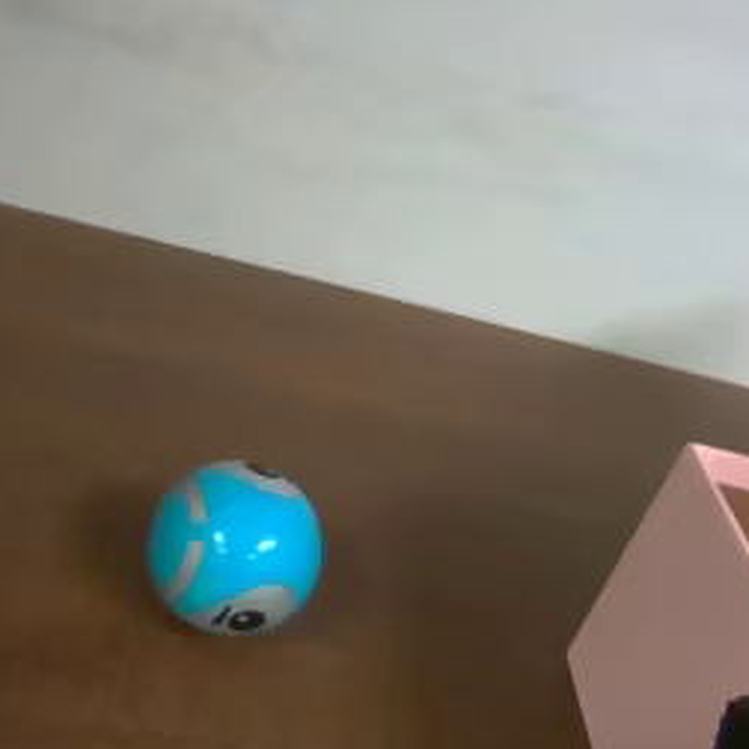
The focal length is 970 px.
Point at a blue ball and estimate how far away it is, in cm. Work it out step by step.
Position in the image: (236, 548)
Edges: (234, 462), (234, 634)
Span in pixels = 634 - 462 = 172 px
True span ~ 5.7 cm
Distance = focal length * true span / span in pixels = 970 * 5.7 / 172 = 32.1 cm
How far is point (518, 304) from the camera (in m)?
0.627
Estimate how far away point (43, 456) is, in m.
0.403
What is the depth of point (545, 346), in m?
0.623
